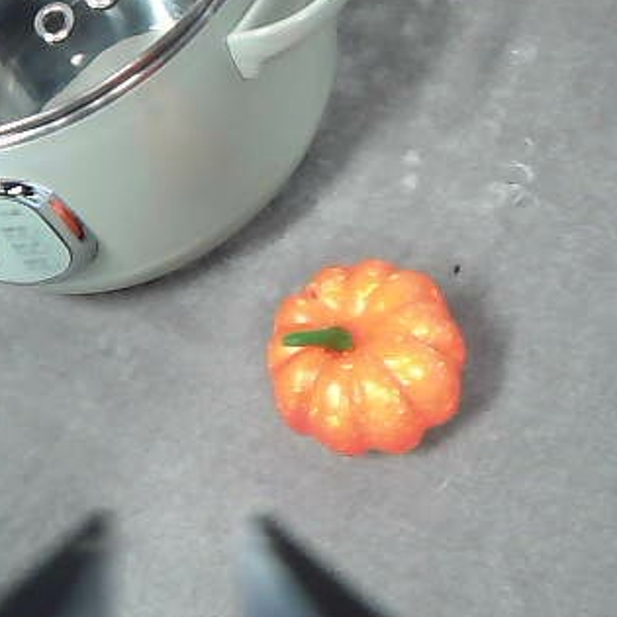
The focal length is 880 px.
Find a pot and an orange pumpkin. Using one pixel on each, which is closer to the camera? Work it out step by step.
Pot: pixel (44, 12), depth ~ 50.9 cm
Orange pumpkin: pixel (367, 349), depth ~ 35.2 cm
Compare the depths: 35.2 < 50.9
Closer to the camera: orange pumpkin
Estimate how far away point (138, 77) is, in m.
0.338
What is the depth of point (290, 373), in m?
0.362
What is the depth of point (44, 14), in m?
0.509
